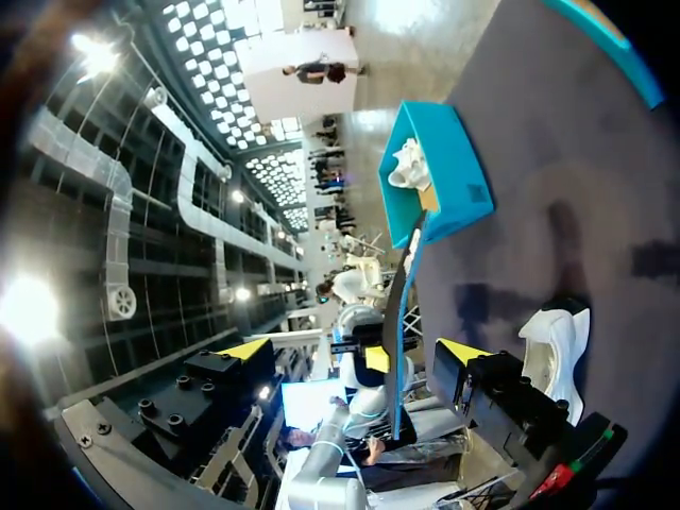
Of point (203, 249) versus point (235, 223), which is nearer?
point (203, 249)

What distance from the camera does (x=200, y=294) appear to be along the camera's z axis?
187.90 inches

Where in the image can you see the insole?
(401, 318)

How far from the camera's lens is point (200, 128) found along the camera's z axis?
4.522m

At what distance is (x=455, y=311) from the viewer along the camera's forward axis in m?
0.639

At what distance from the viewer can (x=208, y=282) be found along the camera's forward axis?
5.141 meters

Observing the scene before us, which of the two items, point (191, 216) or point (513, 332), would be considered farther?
point (191, 216)

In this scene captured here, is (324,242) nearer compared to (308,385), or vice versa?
(308,385)

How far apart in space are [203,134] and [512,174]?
743.1cm

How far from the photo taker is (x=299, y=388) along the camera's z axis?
1924mm

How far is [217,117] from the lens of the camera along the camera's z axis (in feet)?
14.908

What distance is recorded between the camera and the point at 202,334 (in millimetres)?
4628

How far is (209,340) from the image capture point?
4.879 meters

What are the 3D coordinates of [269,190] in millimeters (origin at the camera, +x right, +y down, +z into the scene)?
(-3049, -2510, 7298)

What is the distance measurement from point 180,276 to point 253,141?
4.863 meters

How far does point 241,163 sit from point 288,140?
181.5cm

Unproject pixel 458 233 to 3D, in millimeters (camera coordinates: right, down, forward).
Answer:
(285, -77, 569)

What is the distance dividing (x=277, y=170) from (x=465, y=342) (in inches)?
307.94
